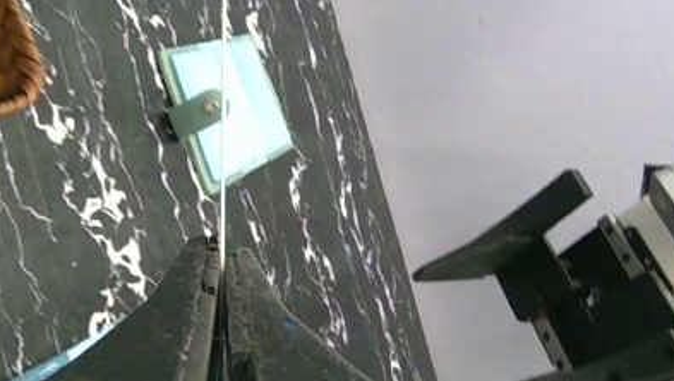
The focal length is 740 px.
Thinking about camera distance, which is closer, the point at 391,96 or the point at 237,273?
the point at 237,273

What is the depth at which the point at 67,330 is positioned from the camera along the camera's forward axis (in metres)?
0.353

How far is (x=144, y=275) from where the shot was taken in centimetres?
42.1

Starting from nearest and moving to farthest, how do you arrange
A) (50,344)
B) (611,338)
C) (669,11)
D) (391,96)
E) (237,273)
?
(237,273)
(50,344)
(611,338)
(669,11)
(391,96)

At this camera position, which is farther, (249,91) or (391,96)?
(391,96)

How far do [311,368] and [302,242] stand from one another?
549mm

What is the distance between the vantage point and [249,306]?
10.3 centimetres

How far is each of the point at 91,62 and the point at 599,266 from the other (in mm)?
341

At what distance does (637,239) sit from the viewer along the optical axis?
485 mm

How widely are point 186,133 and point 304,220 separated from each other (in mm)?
195

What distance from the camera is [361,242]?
29.91 inches

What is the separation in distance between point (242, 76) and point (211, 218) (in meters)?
0.140

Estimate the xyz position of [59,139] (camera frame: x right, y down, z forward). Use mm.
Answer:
(-149, -27, 381)

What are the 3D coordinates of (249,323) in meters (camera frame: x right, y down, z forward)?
(-0.012, 0.017, 0.097)

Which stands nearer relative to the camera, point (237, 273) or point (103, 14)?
point (237, 273)

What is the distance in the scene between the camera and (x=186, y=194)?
48.5 centimetres

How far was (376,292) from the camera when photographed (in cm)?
76.3

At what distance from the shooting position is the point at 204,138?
1.680 ft

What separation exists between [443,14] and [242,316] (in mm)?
813

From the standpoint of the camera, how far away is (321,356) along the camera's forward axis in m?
0.088

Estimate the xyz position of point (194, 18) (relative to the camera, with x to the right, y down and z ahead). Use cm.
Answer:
(-11.0, -13.3, 55.9)

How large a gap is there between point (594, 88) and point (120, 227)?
0.580 m

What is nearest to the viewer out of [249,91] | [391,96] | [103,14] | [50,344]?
[50,344]
